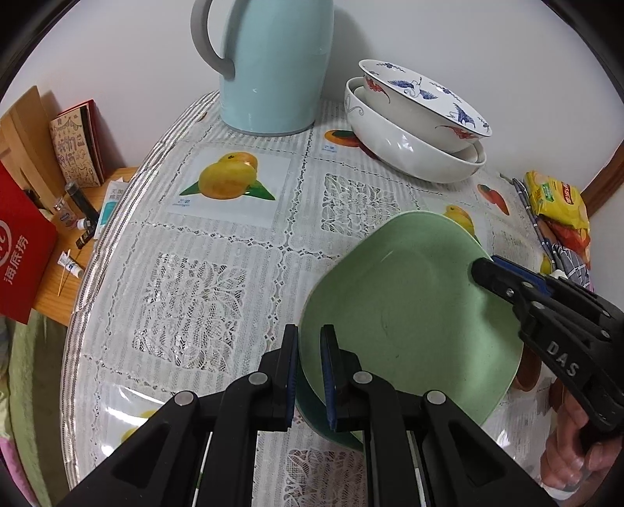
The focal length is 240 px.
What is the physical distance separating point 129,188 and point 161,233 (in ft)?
0.268

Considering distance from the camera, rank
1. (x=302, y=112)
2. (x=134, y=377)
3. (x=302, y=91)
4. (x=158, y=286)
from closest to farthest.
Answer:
(x=134, y=377) → (x=158, y=286) → (x=302, y=91) → (x=302, y=112)

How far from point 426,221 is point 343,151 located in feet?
0.510

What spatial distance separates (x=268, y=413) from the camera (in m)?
0.066

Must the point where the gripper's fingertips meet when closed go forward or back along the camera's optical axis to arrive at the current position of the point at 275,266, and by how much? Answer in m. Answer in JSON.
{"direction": "forward", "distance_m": 0.042}

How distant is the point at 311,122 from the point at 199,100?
0.595 ft

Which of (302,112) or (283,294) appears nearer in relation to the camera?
(283,294)

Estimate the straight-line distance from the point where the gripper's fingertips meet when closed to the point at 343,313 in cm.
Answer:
2.3

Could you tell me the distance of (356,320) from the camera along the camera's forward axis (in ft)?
0.443

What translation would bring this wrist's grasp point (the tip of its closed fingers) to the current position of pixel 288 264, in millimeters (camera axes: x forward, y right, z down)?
(45, -14, -40)

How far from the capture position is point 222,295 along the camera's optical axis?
15.7 cm

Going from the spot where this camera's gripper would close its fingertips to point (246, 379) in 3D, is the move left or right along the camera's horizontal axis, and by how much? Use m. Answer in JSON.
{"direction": "left", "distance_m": 0.021}

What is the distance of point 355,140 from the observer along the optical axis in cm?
26.5

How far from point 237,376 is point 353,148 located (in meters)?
0.264

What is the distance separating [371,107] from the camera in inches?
8.44

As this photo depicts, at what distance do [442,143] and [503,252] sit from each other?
16.2 cm

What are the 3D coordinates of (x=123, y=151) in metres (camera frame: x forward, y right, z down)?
(0.373, -0.423, -0.275)

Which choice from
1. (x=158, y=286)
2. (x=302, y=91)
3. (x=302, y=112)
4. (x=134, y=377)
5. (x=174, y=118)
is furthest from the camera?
(x=174, y=118)

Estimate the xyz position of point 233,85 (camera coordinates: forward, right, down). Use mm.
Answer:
(187, -79, -196)

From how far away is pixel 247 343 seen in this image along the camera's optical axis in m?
0.148

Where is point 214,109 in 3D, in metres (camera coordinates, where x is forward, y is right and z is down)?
(0.254, -0.128, -0.222)

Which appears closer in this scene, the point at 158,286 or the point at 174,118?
the point at 158,286

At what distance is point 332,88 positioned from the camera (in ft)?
0.966

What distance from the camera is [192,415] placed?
0.189ft

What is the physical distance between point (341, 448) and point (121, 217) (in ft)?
0.851

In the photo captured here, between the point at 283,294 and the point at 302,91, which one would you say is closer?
the point at 283,294

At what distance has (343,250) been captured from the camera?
188mm
